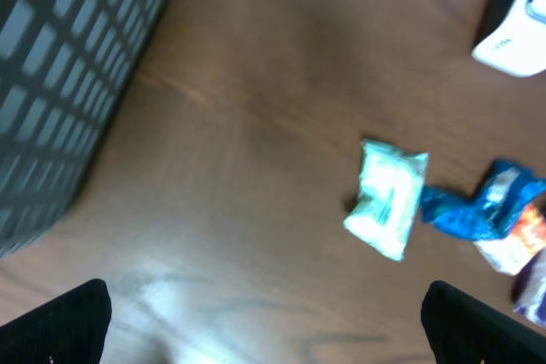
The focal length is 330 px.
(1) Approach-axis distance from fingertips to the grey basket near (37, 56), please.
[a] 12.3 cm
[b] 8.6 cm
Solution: a
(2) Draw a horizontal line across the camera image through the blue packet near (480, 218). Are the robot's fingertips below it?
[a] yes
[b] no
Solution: a
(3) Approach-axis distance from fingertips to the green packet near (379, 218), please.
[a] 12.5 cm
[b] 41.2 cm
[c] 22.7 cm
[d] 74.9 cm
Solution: c
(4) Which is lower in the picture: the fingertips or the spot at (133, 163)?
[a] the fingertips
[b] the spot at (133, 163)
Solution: a
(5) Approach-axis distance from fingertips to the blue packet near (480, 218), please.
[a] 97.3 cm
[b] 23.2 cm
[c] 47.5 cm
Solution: b
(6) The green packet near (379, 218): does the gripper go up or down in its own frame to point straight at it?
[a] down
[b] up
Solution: a
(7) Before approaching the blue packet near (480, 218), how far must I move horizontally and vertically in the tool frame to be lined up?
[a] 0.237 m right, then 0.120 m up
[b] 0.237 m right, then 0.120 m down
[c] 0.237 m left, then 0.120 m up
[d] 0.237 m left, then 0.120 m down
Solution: b
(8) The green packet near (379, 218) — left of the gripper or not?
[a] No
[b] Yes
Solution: a
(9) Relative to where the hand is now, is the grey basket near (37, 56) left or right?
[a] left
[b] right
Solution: a
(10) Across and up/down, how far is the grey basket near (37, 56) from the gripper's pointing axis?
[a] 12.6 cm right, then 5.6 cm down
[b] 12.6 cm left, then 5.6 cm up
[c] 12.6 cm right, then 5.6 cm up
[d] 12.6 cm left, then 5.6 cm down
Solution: b
